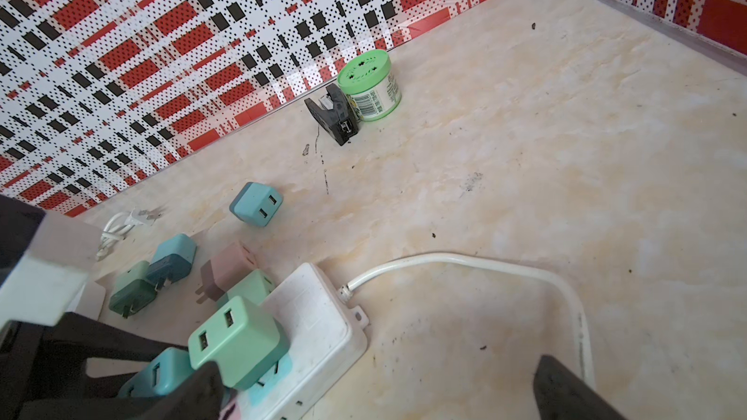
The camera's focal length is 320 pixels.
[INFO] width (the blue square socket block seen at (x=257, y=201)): 1.9 in.
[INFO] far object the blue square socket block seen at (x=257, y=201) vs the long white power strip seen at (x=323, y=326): The blue square socket block.
